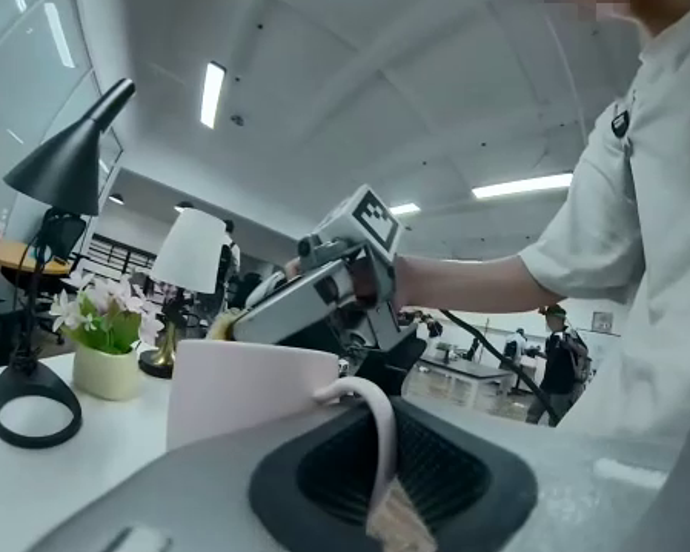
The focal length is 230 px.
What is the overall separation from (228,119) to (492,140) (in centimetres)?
380.0

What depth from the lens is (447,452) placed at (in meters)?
0.06

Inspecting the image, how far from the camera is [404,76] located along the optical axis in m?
2.03

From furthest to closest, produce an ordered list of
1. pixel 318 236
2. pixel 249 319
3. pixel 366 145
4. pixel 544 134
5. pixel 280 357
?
pixel 366 145 → pixel 544 134 → pixel 318 236 → pixel 249 319 → pixel 280 357

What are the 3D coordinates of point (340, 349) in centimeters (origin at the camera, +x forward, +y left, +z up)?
(23.3, 0.6, -7.6)

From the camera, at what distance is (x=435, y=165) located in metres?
3.11

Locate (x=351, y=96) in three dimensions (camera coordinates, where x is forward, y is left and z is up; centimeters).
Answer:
(245.1, -1.1, 219.9)

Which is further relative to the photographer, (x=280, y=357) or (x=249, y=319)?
(x=249, y=319)

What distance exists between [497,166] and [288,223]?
3.86m

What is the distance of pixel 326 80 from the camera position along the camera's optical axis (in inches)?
91.10

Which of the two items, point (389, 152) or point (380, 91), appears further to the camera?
point (389, 152)

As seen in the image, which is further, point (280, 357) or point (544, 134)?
point (544, 134)

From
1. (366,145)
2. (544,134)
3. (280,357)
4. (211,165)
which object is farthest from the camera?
(211,165)

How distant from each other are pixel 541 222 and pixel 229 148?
5747 millimetres

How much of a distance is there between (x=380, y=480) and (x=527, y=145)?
354.5 cm

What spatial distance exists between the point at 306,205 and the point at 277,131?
1.77 meters

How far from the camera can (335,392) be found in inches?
3.88

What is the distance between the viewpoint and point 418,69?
191.6 centimetres

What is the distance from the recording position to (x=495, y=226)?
390.9 centimetres

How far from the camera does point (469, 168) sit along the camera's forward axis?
9.563 feet

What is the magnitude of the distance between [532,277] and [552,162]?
3.51m

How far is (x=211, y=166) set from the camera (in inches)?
154.43

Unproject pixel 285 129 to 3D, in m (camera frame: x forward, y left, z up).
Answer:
(3.169, 0.943, 2.172)
